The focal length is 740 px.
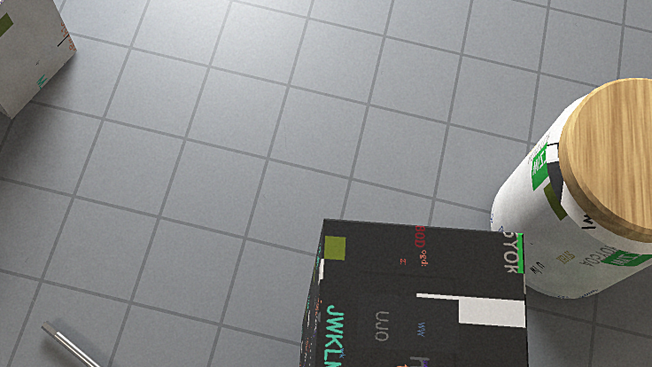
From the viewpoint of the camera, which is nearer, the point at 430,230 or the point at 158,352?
the point at 430,230

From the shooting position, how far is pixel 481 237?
248 mm

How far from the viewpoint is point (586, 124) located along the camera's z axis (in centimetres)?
35.1

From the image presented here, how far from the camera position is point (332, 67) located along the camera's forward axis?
1.630 feet

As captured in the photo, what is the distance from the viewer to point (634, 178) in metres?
0.34

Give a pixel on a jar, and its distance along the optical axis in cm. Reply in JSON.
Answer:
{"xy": [613, 187], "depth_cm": 34.0}

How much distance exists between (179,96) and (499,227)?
22.0 cm

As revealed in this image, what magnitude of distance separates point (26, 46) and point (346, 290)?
295 millimetres

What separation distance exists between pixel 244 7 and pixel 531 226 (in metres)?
0.25

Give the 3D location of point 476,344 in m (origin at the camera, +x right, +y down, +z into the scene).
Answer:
(0.048, 0.051, 0.235)

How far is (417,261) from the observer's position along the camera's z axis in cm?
24.3

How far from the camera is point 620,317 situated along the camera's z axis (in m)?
0.45

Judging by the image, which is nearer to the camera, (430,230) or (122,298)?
(430,230)

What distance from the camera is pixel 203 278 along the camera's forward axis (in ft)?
1.44

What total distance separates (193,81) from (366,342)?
0.30m

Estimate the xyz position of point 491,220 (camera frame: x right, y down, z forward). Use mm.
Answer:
(103, 23, 457)

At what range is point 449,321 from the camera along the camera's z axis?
237 millimetres
